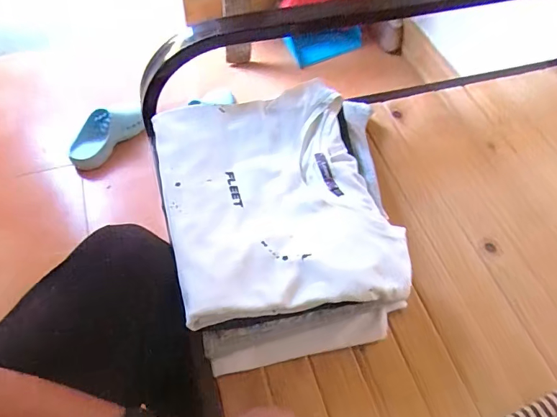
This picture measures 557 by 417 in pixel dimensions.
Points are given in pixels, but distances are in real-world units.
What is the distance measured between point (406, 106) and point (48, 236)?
840 millimetres

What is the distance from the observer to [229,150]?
533 mm

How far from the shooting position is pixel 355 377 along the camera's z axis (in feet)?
1.539

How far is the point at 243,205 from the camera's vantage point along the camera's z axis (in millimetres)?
482

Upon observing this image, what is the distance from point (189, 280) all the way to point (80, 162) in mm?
771

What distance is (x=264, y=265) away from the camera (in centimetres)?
43.4

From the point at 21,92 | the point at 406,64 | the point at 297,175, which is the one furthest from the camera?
the point at 406,64

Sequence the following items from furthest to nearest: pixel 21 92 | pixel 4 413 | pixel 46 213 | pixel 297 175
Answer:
pixel 21 92 > pixel 46 213 > pixel 297 175 > pixel 4 413

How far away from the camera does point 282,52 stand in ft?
4.231

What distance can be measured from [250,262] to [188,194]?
11.0 centimetres

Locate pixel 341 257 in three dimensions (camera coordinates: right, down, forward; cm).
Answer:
(6.4, 4.9, 44.0)

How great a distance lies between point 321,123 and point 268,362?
0.987ft

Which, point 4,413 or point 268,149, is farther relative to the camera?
point 268,149

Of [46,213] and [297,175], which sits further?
[46,213]

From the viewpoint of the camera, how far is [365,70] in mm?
1447

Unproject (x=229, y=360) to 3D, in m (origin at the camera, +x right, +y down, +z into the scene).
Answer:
(-0.051, 0.157, 0.448)

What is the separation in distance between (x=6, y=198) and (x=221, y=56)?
2.233 feet

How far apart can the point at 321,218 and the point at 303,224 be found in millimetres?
22

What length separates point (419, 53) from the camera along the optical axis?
55.20 inches

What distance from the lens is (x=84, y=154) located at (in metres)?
1.048

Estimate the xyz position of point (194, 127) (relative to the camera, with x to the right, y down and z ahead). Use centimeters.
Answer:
(-10.3, -9.9, 53.1)

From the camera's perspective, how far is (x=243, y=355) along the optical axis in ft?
1.483

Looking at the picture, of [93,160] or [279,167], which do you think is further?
[93,160]
